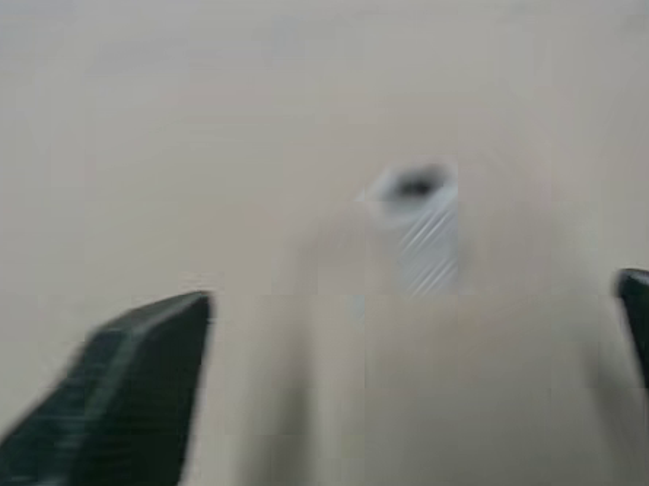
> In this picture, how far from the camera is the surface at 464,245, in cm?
Approximately 15.2 cm
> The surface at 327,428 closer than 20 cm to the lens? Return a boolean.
True
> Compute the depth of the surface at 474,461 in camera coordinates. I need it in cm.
Approximately 10.4 cm
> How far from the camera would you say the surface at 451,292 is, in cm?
Approximately 14.3 cm
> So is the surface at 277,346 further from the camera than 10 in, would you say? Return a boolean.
False
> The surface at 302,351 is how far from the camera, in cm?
Approximately 13.9 cm
